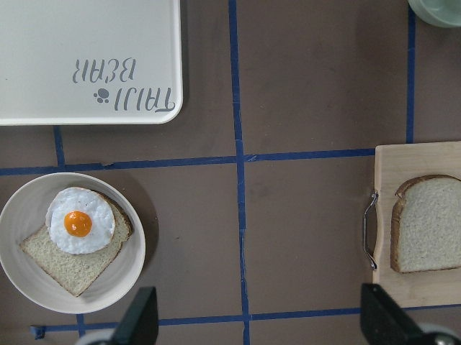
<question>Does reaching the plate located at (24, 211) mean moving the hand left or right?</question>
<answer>Left, that's it.</answer>
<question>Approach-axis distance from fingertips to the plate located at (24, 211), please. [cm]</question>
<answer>It's 29.5 cm.</answer>
